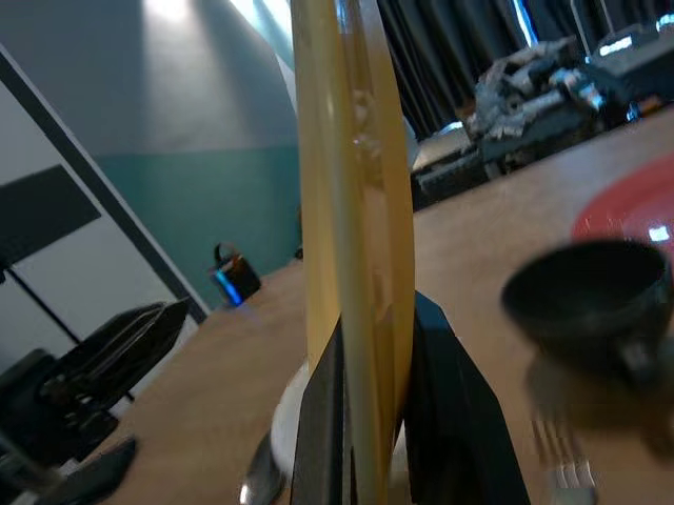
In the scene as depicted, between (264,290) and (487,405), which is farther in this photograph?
(264,290)

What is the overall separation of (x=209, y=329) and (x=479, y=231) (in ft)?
1.598

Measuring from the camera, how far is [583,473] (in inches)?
8.07

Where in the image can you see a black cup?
(590, 300)

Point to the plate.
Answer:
(353, 189)

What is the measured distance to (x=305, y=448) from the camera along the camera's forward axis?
2.69 inches

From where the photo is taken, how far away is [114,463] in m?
0.483

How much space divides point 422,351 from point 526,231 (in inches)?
15.19

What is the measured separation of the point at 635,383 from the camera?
0.668 ft

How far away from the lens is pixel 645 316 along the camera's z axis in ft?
0.623

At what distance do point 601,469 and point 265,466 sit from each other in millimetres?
226

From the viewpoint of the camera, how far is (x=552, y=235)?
1.280 ft

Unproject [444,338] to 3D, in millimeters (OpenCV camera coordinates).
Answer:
(21, 17, 80)

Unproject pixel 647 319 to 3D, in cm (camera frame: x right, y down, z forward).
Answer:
(14.0, 3.3, 19.1)

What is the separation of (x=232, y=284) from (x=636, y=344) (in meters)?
0.673

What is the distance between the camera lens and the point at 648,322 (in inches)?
7.54

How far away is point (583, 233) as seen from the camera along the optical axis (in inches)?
14.19

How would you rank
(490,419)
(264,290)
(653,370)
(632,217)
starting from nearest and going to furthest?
(490,419), (653,370), (632,217), (264,290)

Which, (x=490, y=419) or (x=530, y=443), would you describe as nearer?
(x=490, y=419)
